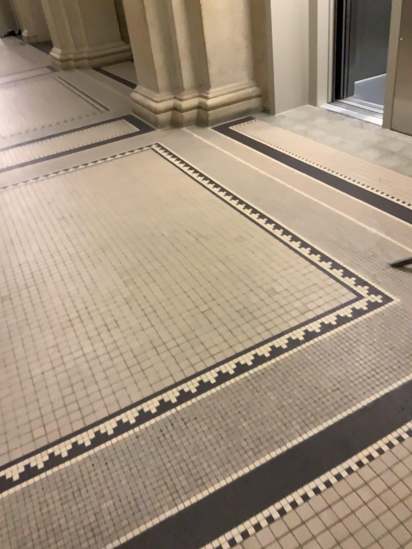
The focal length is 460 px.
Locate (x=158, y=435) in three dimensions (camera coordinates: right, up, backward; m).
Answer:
(-0.15, -0.56, -1.54)

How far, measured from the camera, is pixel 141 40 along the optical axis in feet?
13.2

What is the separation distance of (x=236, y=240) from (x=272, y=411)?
1141mm

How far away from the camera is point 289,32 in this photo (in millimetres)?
3869

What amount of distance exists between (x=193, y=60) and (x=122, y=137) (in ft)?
3.02

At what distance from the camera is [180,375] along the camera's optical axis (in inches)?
68.7

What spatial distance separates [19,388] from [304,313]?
1188 mm

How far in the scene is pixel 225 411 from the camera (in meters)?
1.59

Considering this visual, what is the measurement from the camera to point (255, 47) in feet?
13.4

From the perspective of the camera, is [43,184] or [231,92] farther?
[231,92]

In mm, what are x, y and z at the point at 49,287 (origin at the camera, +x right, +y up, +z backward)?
(-792, -96, -2340)

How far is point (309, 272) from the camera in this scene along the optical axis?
218 centimetres

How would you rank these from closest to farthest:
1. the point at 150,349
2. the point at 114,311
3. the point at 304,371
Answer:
the point at 304,371
the point at 150,349
the point at 114,311

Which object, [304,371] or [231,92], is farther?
[231,92]

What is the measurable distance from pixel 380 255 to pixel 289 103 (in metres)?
2.44

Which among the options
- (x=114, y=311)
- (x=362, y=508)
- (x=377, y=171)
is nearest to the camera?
(x=362, y=508)

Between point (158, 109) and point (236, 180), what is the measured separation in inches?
59.6

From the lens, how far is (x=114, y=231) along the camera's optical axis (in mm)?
2750

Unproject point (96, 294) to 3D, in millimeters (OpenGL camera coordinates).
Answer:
(-529, -123, -2244)

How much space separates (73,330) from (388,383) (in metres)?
1.30

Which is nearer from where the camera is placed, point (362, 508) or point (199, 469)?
point (362, 508)

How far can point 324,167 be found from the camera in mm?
3139

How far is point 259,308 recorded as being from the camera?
2012 millimetres
